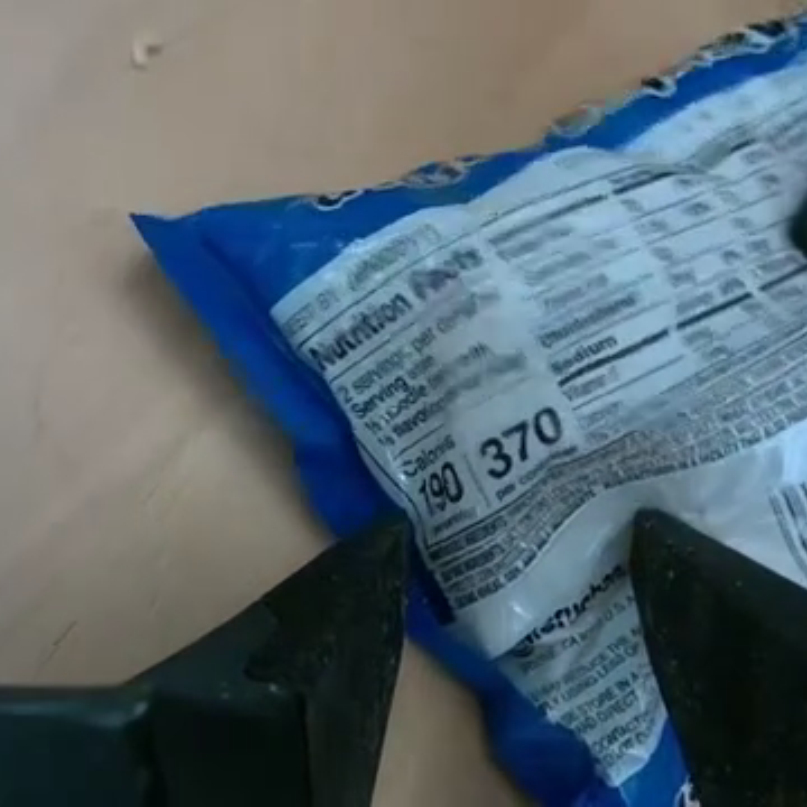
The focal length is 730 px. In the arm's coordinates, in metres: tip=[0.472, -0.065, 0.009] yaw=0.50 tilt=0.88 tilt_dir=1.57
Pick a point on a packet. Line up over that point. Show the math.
Packet: pixel (545, 346)
Going straight down, the gripper lands at: (517, 538)
Offset right in the picture ≈ -0.006 m, after correcting for the viewing angle (in raw pixels, the point is right of the landing spot)
Offset up in the picture ≈ 0.024 m
Picture right, in the arm's axes = (cos(yaw), sin(yaw)) = (cos(0.50), sin(0.50)) = (0.878, 0.479)
Picture up, in the arm's axes = (-sin(yaw), cos(yaw)) = (-0.479, 0.878)
Move = offset right · picture right + offset up · picture up = -0.006 · (0.878, 0.479) + 0.024 · (-0.479, 0.878) = (-0.017, 0.018) m
New position = tip + move = (0.472, -0.065) + (-0.017, 0.018) = (0.455, -0.047) m
Length of the move = √((-0.017)² + 0.018²) = 0.025 m
Lined up before moving (within 0.02 m)? 0.025 ≥ 0.02, so no
